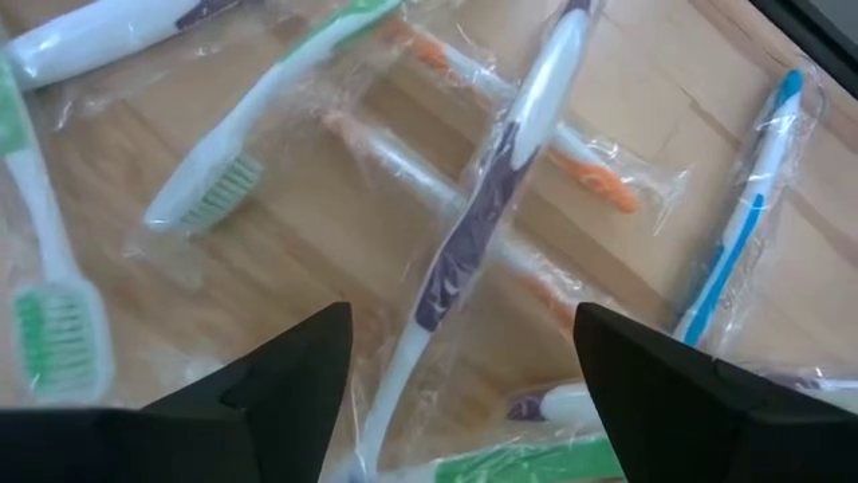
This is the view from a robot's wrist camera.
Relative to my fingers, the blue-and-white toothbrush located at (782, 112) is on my right.
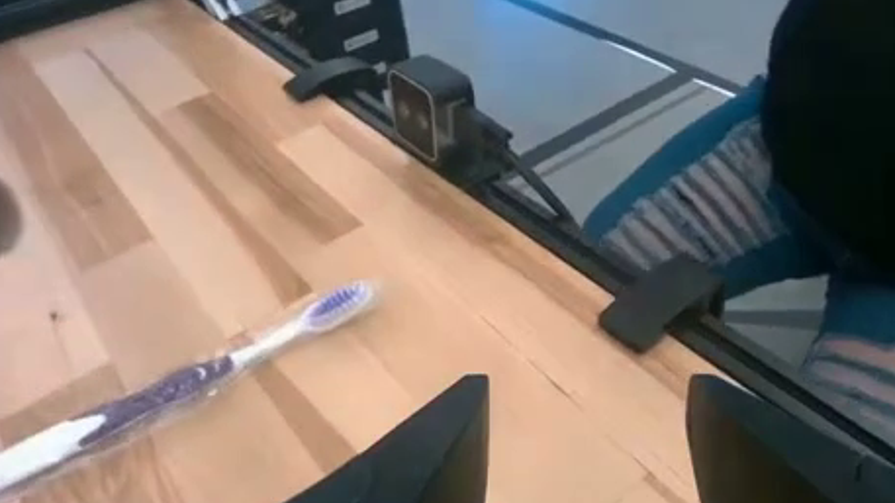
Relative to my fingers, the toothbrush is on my left.
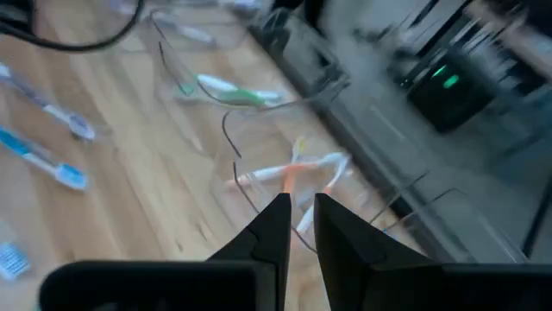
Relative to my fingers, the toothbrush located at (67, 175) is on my left.
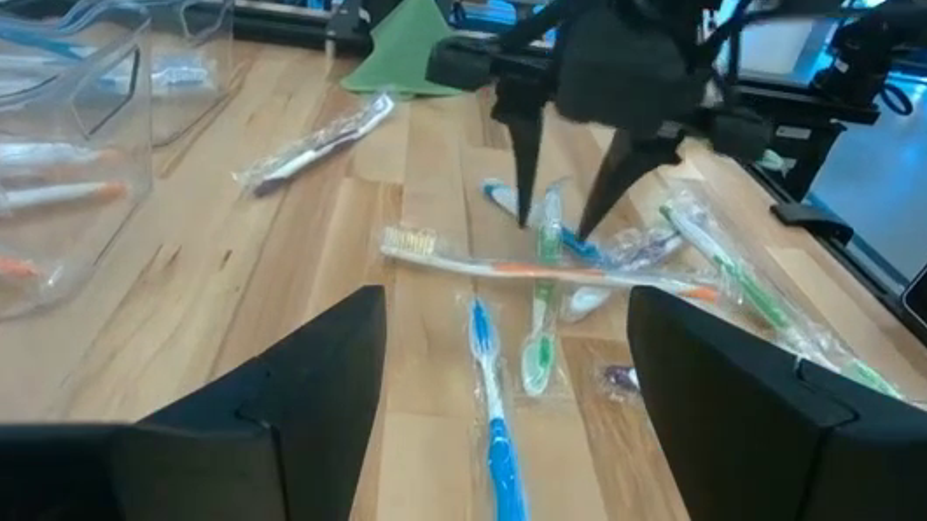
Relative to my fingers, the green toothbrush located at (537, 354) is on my right.
